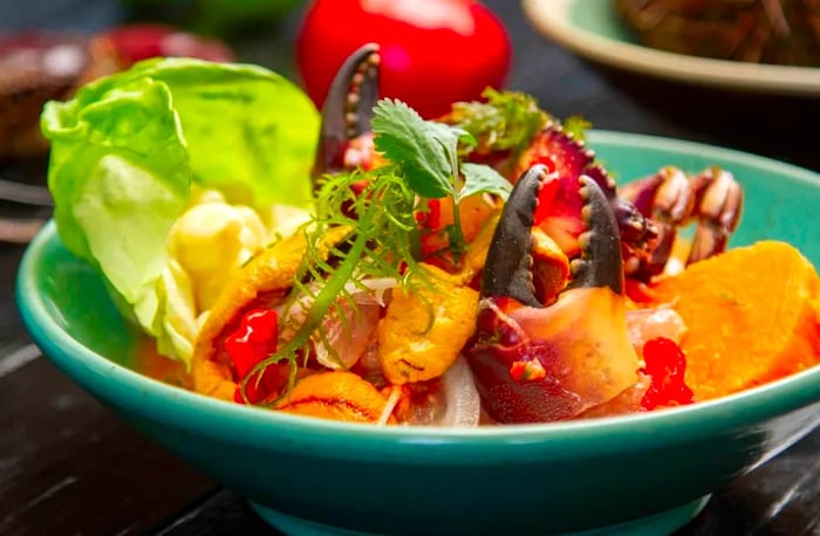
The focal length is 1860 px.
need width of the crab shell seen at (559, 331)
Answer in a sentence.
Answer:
To fit around the crab shell seen at (559, 331), the fingers should spread 0.034 metres.
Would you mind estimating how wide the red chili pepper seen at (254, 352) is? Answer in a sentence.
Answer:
The width across the red chili pepper seen at (254, 352) works out to 0.012 metres.
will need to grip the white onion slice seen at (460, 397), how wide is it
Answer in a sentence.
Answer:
The estimated width of the white onion slice seen at (460, 397) is 0.008 metres.
